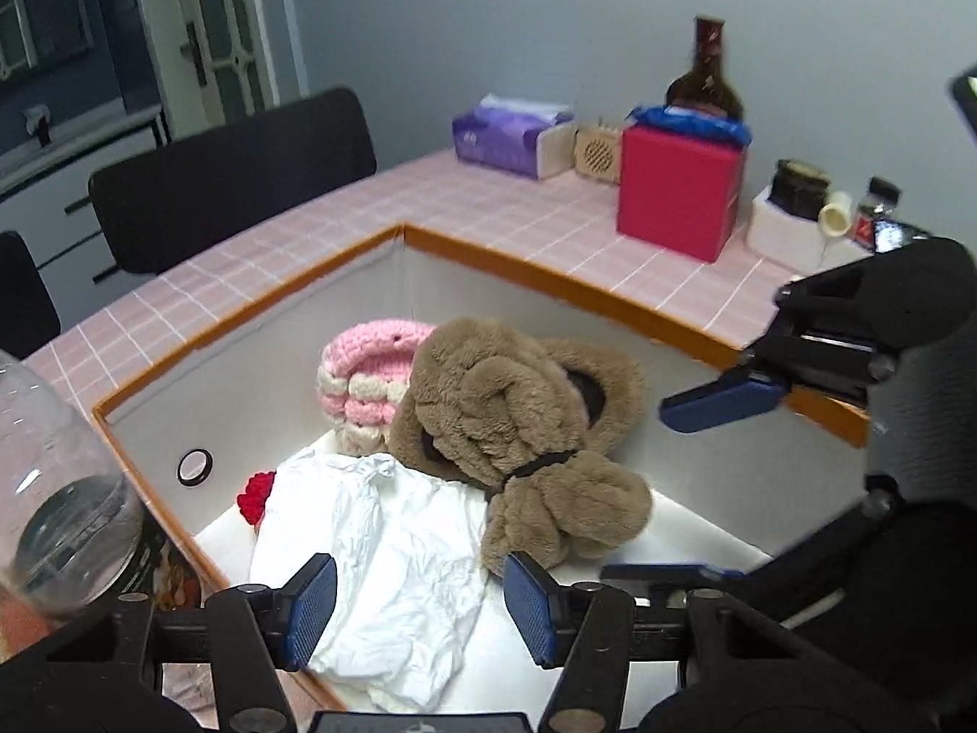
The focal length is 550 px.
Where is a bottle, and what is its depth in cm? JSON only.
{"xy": [702, 88], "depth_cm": 44.5}
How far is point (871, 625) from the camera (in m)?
0.076
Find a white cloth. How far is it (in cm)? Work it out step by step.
Pixel: (402, 535)
Endpoints: (256, 543), (478, 610)
Apparent span = sqrt((478 - 256)^2 + (610 - 543)^2) = 232 px
True span: about 10.7 cm
Depth = focal length * true span / apparent span = 550 * 10.7 / 232 = 25.4 cm
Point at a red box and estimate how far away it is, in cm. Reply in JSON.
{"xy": [678, 183], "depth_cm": 43.9}
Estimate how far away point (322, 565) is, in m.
0.129
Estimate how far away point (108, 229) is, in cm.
57.7
